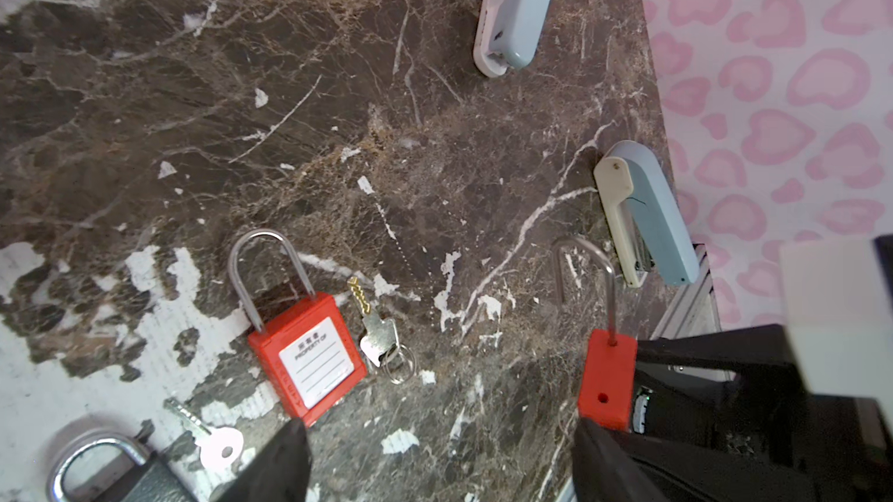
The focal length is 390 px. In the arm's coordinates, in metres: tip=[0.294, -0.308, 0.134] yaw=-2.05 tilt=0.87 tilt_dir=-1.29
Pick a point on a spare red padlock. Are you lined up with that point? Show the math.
Spare red padlock: pixel (310, 363)
Where the gripper would land, going straight down: (277, 357)
Gap right in the image: about 0.015 m
Gap up in the image: about -0.006 m
Image right, in the arm's axes = (cos(yaw), sin(yaw)) = (cos(-2.05), sin(-2.05)) = (-0.461, -0.887)
Image up, in the arm's axes = (-sin(yaw), cos(yaw)) = (0.887, -0.461)
Move = gap right * image right + gap up * image up = 0.015 * (-0.461, -0.887) + (-0.006) * (0.887, -0.461) = (-0.012, -0.011) m
New position = tip + move = (0.294, -0.308) + (-0.012, -0.011) = (0.282, -0.319) m
Length of the move = sqrt((-0.012)^2 + (-0.011)^2) = 0.016 m
Lined up (within 0.02 m)? 0.016 < 0.02, so yes
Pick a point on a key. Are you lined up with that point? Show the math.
Key: pixel (377, 334)
Where the gripper would land, going straight down: (277, 357)
Gap right in the image: about 0.063 m
Gap up in the image: about -0.001 m
Image right, in the arm's axes = (cos(yaw), sin(yaw)) = (cos(-2.05), sin(-2.05)) = (-0.461, -0.887)
Image up, in the arm's axes = (-sin(yaw), cos(yaw)) = (0.887, -0.461)
Move = gap right * image right + gap up * image up = 0.063 * (-0.461, -0.887) + (-0.001) * (0.887, -0.461) = (-0.030, -0.055) m
New position = tip + move = (0.294, -0.308) + (-0.030, -0.055) = (0.264, -0.363) m
Length of the move = sqrt((-0.030)^2 + (-0.055)^2) = 0.063 m
Lined up (within 0.02 m)? 0.063 >= 0.02, so no
